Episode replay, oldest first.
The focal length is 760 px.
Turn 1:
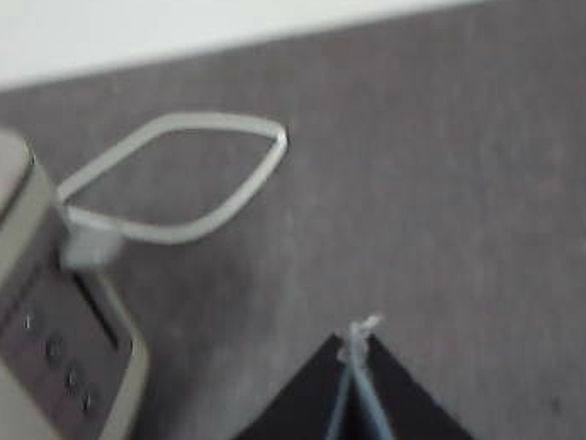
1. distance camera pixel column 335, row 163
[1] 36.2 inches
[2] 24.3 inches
[2] 24.3 inches
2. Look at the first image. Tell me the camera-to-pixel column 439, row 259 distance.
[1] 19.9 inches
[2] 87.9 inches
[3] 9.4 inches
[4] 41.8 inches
[1] 19.9 inches
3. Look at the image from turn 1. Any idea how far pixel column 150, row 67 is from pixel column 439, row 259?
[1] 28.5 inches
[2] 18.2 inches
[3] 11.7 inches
[2] 18.2 inches
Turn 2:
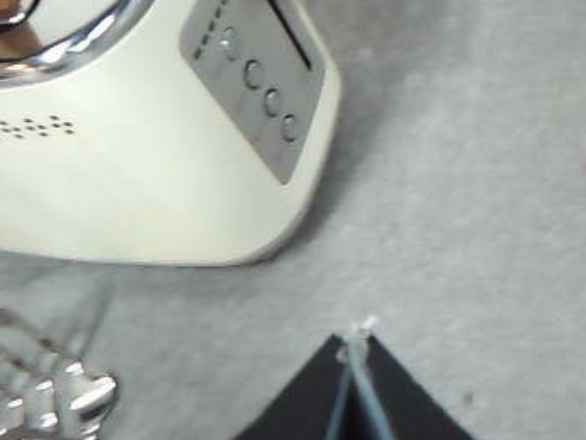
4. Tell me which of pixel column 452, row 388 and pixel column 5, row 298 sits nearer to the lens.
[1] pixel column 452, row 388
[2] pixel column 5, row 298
[1] pixel column 452, row 388
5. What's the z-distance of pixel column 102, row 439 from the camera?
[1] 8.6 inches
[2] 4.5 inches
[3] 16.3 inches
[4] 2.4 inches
[3] 16.3 inches
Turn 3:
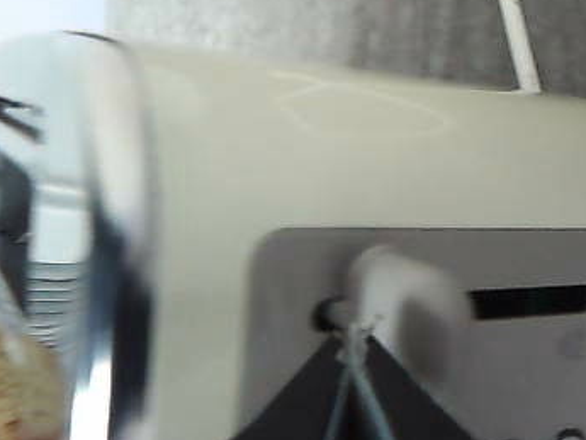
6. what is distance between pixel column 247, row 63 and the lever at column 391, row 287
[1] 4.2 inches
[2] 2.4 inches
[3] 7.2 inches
[2] 2.4 inches
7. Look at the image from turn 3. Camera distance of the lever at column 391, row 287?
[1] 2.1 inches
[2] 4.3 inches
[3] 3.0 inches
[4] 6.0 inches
[4] 6.0 inches
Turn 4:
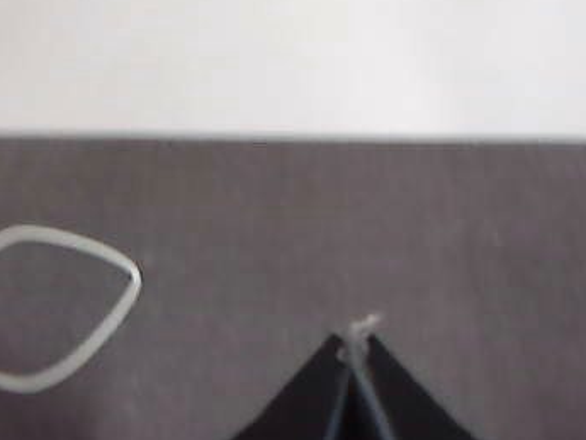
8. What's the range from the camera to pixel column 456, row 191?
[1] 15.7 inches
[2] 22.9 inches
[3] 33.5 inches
[3] 33.5 inches
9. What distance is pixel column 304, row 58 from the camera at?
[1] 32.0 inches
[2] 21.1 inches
[1] 32.0 inches
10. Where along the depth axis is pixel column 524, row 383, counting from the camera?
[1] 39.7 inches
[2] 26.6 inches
[2] 26.6 inches
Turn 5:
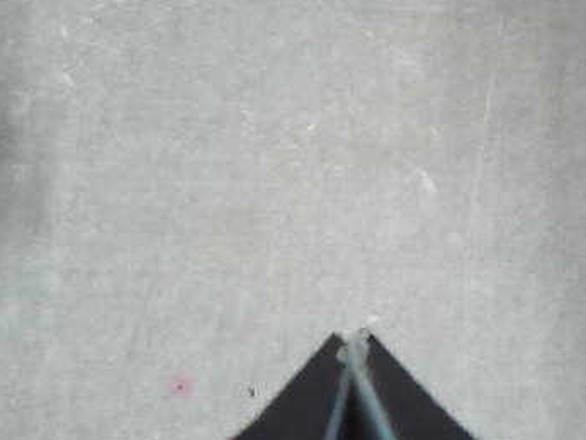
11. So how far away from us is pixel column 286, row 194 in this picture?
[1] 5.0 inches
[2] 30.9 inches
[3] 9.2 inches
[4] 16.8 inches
[4] 16.8 inches
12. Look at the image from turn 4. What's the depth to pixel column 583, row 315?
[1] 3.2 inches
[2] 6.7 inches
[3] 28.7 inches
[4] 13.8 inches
[3] 28.7 inches
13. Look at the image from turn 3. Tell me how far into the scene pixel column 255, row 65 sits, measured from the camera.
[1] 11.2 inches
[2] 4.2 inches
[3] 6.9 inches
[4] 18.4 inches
[3] 6.9 inches
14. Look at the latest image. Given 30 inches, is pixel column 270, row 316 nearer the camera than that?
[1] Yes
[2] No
[1] Yes
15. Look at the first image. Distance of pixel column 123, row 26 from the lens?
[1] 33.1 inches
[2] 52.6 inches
[1] 33.1 inches
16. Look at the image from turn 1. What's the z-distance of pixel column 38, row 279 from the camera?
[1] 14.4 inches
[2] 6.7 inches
[1] 14.4 inches
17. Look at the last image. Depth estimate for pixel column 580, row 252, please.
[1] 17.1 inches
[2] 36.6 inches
[1] 17.1 inches
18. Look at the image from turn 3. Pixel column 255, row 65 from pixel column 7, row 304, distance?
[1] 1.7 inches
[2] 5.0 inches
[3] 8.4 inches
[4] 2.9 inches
[2] 5.0 inches
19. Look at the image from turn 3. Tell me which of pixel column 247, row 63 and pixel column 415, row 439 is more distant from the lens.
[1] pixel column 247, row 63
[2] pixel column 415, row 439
[1] pixel column 247, row 63
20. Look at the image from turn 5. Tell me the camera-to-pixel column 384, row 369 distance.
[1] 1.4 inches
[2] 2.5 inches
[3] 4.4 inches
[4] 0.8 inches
[3] 4.4 inches
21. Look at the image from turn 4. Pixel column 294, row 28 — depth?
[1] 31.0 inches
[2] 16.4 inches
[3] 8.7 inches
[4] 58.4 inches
[1] 31.0 inches
